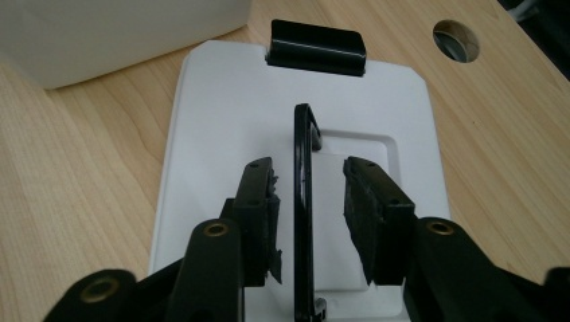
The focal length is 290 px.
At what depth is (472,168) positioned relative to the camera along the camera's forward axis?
0.756 feet

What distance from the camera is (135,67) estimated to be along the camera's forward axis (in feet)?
0.676

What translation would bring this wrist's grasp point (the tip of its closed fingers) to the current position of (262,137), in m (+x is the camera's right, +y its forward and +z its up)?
(-0.022, 0.064, 0.021)

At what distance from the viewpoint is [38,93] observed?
188mm

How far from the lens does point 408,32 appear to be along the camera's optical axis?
26.6cm

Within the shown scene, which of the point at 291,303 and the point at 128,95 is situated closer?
the point at 291,303

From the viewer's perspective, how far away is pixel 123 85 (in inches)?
7.89

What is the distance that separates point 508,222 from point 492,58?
0.156 meters

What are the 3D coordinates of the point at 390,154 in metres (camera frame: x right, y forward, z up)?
(0.070, 0.194, 0.004)

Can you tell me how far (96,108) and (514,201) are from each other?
31.4 cm

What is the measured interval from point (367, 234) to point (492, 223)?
19.2 cm

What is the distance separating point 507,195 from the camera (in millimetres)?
228

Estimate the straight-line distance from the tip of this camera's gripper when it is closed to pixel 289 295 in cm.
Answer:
7.4

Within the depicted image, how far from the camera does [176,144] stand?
16.7 cm

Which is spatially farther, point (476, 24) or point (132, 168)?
point (476, 24)

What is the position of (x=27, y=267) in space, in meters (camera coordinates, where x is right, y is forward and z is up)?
(-0.140, 0.158, -0.058)

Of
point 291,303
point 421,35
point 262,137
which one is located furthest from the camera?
point 421,35

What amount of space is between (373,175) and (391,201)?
1.6cm

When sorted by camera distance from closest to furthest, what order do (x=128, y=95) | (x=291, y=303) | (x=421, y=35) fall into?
(x=291, y=303)
(x=128, y=95)
(x=421, y=35)

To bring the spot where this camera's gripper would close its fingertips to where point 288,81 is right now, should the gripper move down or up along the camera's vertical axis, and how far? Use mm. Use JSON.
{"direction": "up", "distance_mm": 59}

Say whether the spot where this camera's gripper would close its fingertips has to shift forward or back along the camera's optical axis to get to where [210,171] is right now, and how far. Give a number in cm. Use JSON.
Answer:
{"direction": "forward", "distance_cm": 5.2}

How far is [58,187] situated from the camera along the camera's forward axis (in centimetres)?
17.3

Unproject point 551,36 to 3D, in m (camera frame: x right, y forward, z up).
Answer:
(1.220, 1.329, 0.567)

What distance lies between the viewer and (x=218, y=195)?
161mm

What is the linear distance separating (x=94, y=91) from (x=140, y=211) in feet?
0.291

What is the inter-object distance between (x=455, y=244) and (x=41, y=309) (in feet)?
0.649

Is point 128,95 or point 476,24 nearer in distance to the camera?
point 128,95
